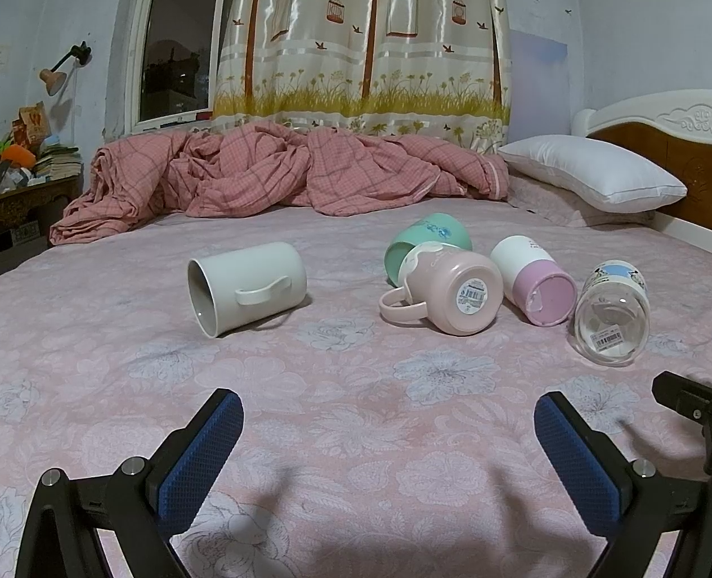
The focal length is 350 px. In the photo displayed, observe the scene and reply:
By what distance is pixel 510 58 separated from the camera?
110.7cm

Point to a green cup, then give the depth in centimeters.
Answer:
[445,231], 41.5 centimeters

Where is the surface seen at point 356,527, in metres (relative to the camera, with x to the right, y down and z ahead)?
(-0.002, 0.108, 0.131)

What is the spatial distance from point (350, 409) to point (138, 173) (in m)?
0.986

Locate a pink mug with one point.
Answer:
(447,291)

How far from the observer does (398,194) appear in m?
1.027

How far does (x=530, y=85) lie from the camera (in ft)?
3.974

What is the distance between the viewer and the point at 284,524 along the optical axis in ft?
0.428

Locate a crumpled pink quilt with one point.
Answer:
[276, 170]

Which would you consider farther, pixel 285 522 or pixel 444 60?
pixel 444 60

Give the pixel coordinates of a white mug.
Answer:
[247,285]

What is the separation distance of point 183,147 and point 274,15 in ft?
2.158

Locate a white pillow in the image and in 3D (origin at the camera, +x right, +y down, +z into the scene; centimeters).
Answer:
(591, 173), at (63.1, -32.0, 74.5)

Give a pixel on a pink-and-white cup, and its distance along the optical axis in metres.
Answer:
(534,285), 0.311 metres

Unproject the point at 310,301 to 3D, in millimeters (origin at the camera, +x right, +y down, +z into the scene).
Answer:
(-52, 15, 400)

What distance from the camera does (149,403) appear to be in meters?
0.213

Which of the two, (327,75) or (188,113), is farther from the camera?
(188,113)

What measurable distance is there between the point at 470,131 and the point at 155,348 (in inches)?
52.20

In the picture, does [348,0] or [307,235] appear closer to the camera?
[307,235]

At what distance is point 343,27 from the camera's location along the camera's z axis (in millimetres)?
1093

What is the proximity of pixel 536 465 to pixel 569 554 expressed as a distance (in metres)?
0.064

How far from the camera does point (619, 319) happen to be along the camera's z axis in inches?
9.68

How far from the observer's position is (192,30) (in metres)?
1.173
